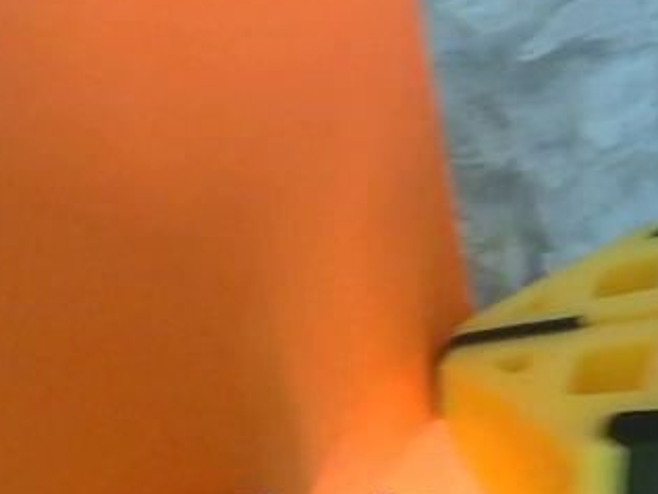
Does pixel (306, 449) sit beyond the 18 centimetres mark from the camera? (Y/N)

N.

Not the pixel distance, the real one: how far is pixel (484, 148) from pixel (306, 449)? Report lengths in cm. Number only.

5.3

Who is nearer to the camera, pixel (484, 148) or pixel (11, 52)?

pixel (11, 52)

